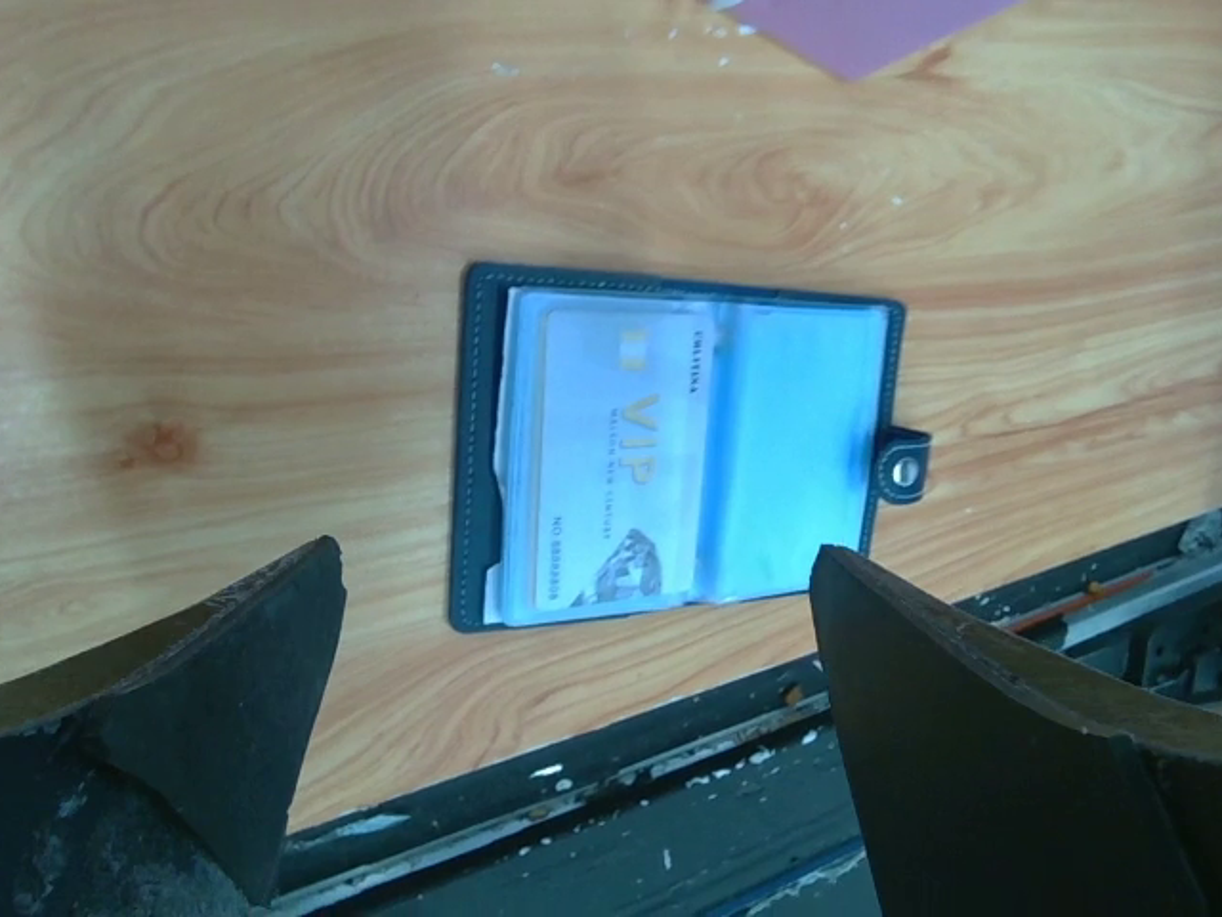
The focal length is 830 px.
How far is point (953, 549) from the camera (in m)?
0.331
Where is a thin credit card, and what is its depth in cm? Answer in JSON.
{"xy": [627, 362], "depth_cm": 23.3}
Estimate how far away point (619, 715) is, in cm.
27.4
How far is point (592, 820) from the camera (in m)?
0.281
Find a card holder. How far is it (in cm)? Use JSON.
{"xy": [684, 449], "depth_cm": 24.9}
